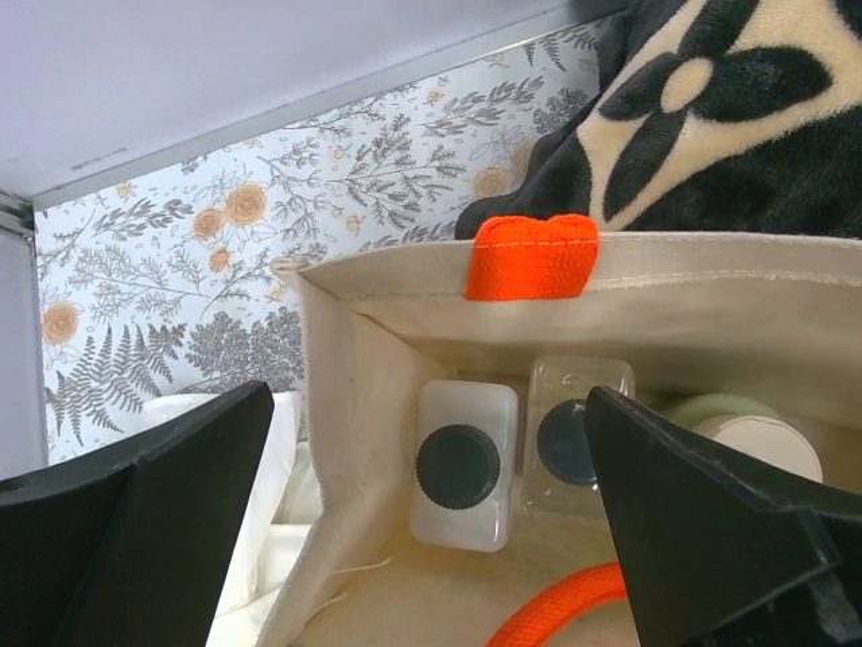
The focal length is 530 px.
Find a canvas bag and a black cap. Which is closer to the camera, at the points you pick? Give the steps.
Canvas bag: pixel (752, 316), depth ~ 19.5 cm
Black cap: pixel (455, 458), depth ~ 22.0 cm
Compare the depths: 19.5 < 22.0
Closer to the camera: canvas bag
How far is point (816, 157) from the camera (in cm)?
20.7
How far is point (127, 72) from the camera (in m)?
0.417
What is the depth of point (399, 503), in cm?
22.9
